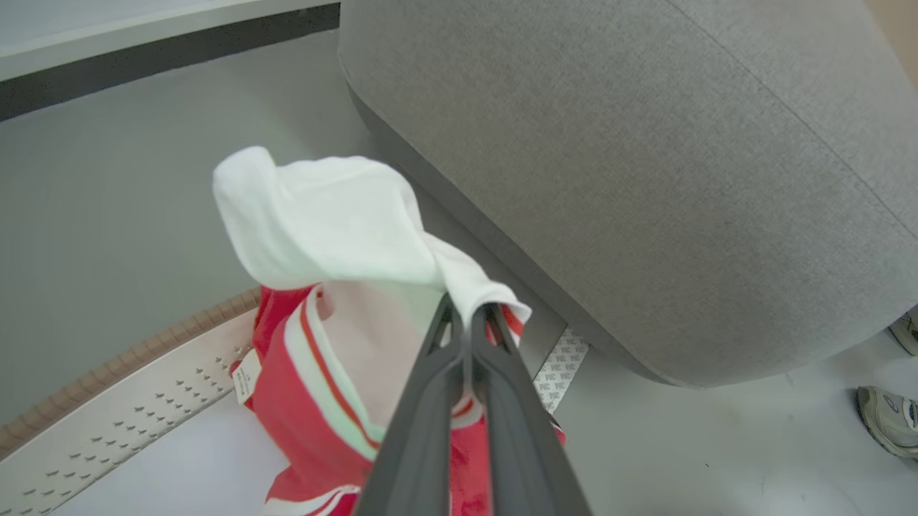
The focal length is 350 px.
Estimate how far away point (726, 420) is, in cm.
50.4
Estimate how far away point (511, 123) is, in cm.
28.5
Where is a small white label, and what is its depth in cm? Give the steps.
Location: (247, 373)
Opposite edges: (237, 397), (255, 350)
Apparent size = sqrt((255 - 237)^2 + (397 - 350)^2) = 50 px
Real size: about 3.3 cm
Distance = focal length * real size / apparent size = 350 * 3.3 / 50 = 23.1 cm
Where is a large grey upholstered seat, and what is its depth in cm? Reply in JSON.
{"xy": [664, 144], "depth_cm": 23.4}
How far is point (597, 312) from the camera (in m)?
0.353
